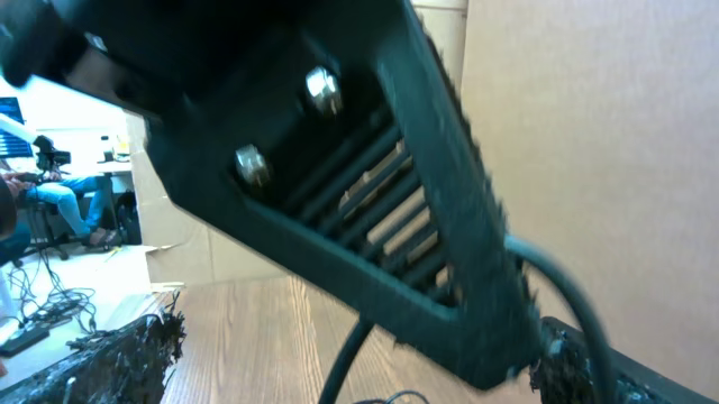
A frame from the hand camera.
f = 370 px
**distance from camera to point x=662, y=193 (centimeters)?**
42.7cm

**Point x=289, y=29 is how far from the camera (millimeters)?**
72mm

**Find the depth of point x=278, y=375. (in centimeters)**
61.0cm

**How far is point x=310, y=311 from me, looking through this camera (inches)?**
31.3in

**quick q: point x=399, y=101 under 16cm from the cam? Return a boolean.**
true

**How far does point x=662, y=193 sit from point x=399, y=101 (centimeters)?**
50.5cm

